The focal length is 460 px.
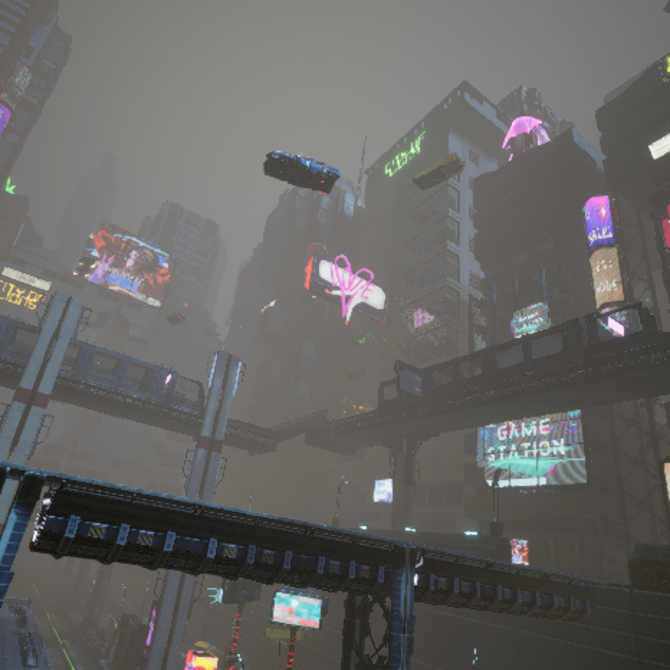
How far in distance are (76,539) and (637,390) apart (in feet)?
102

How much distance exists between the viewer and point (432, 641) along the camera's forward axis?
29.8 meters

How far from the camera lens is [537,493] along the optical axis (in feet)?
129

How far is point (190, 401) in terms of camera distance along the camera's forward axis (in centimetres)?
3922

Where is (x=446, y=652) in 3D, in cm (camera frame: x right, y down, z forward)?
(687, 2000, 2875)

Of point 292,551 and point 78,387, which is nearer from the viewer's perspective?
point 292,551

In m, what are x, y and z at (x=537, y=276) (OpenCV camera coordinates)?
(20.02, -5.69, 49.23)

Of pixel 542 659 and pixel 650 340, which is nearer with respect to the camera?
pixel 542 659

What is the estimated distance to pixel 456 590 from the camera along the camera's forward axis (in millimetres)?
18358

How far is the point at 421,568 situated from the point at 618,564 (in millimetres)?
24832

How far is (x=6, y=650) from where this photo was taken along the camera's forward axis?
21.9 m

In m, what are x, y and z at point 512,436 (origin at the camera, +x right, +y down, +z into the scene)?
(15.63, 9.22, 42.68)

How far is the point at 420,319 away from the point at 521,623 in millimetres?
45248

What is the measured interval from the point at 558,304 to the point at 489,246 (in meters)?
11.7

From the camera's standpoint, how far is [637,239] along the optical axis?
52.4 m

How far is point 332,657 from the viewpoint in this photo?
35752mm

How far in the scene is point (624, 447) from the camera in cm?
4023

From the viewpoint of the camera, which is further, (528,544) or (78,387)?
(528,544)

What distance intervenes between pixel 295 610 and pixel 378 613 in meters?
14.6

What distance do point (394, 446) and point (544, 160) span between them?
1354 inches

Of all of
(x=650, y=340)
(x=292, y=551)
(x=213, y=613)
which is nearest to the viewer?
(x=292, y=551)

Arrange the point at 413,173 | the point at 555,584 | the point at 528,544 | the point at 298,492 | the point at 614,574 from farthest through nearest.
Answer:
the point at 413,173
the point at 298,492
the point at 528,544
the point at 614,574
the point at 555,584

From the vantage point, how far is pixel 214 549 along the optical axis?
13.2m
